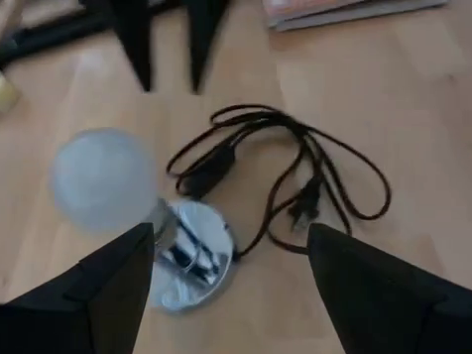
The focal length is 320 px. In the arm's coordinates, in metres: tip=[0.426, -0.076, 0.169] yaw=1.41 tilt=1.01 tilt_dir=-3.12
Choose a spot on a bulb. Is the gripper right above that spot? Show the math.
Bulb: at (103, 168)
Spot straight below the gripper: (276, 332)
Gap right in the image ≈ -0.065 m
Gap up in the image ≈ 0.052 m
Image right, in the arm's axes = (cos(yaw), sin(yaw)) = (cos(1.41), sin(1.41)) = (0.160, 0.987)
Image up, in the arm's axes = (-sin(yaw), cos(yaw)) = (-0.987, 0.160)
Move = gap right × image right + gap up × image up = -0.065 × (0.160, 0.987) + 0.052 × (-0.987, 0.160) = (-0.062, -0.056) m
Goal = tip + move = (0.426, -0.076) + (-0.062, -0.056) = (0.364, -0.132) m
Distance to move = √((-0.062)² + (-0.056)²) = 0.084 m
Lined up (within 0.02 m)? 0.084 ≥ 0.02, so no
